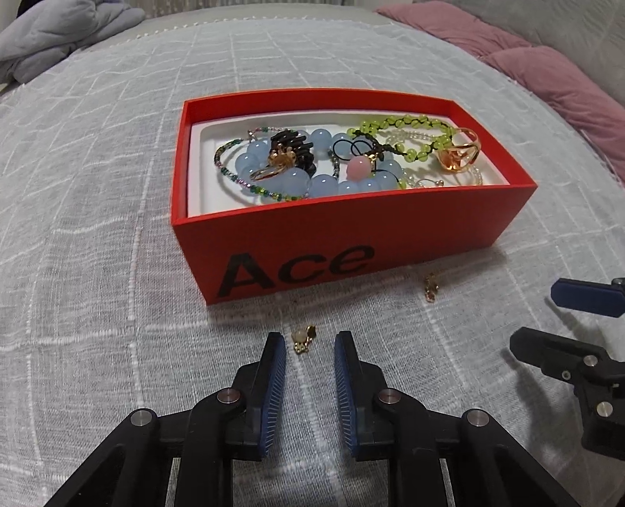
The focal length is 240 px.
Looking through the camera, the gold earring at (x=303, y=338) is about twelve centimetres away.
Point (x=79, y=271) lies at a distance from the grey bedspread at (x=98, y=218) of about four centimetres.
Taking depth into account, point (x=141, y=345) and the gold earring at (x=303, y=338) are seven centimetres apart.
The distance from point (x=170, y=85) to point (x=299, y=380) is thirty-two centimetres.
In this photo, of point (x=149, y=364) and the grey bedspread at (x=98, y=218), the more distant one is the grey bedspread at (x=98, y=218).
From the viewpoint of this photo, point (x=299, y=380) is eleven centimetres away.
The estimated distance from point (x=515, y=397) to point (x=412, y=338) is seven centimetres.
